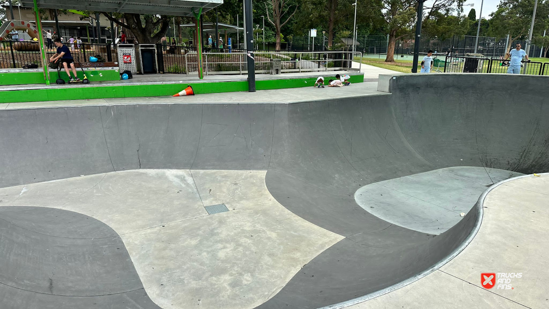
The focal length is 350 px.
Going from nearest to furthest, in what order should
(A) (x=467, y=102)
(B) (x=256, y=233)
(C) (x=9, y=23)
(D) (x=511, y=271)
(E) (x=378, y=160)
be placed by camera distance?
(D) (x=511, y=271) → (B) (x=256, y=233) → (E) (x=378, y=160) → (A) (x=467, y=102) → (C) (x=9, y=23)

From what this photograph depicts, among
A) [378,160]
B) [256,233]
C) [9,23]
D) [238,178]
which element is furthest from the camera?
[9,23]

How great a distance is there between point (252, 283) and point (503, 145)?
9961 mm

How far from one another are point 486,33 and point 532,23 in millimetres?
44555

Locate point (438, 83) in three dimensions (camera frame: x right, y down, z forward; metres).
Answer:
(5.76, -2.50, 12.22)

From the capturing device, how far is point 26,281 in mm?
4328

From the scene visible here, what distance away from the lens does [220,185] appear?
26.3ft

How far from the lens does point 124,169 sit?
8.69 m

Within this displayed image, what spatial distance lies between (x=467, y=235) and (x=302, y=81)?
12218 mm

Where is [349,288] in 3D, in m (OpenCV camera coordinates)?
(0.93, 1.65, 4.28)

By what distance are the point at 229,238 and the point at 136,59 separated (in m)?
12.8

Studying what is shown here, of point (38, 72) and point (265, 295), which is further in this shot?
point (38, 72)

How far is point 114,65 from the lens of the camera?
1380 cm

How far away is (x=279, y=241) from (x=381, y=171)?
16.3ft

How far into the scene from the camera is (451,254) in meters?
3.47

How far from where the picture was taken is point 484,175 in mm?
10086

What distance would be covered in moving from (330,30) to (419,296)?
31.9 meters

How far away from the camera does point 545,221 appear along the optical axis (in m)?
4.14

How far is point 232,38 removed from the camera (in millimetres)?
58656

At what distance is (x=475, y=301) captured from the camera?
111 inches

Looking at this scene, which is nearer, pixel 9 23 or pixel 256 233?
pixel 256 233

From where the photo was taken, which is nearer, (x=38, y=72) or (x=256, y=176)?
(x=256, y=176)

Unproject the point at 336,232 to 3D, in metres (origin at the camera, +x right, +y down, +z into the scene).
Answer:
(1.10, 1.38, 6.16)
